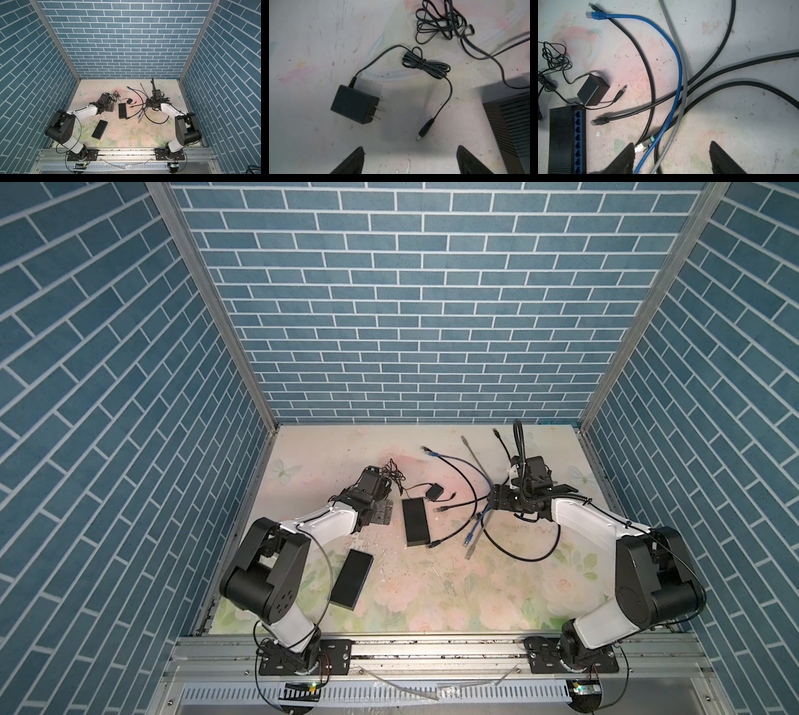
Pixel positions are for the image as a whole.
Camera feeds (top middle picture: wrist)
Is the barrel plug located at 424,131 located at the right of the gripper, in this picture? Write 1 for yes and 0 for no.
1

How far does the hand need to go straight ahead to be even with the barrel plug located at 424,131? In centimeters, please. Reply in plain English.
The axial distance from the jaws to the barrel plug located at 424,131 is 3.4 centimeters.

